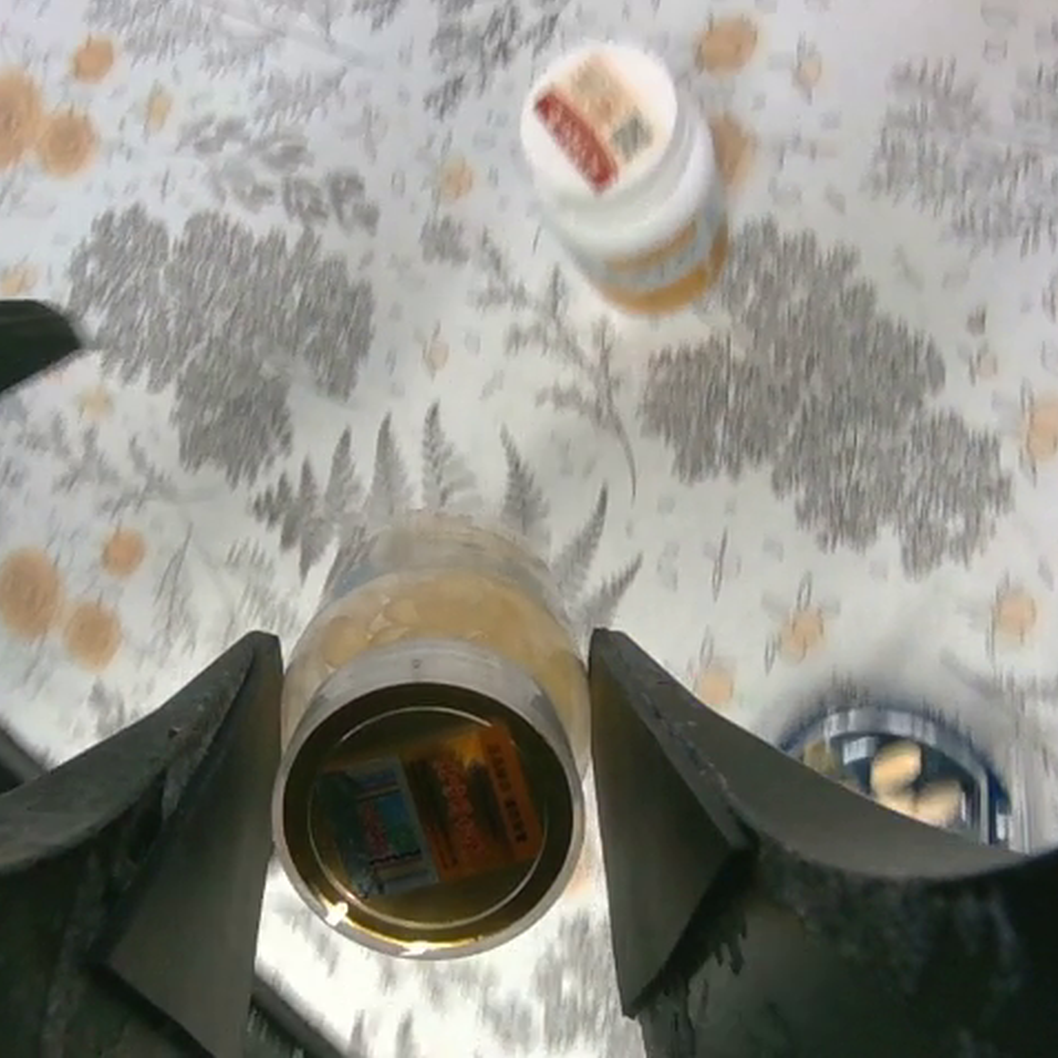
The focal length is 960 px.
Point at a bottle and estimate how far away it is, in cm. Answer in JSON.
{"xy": [616, 138], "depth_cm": 23.1}
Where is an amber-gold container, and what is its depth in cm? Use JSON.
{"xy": [434, 693], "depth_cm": 11.7}
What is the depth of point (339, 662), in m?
0.13
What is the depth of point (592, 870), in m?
0.34
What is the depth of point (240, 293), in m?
0.39
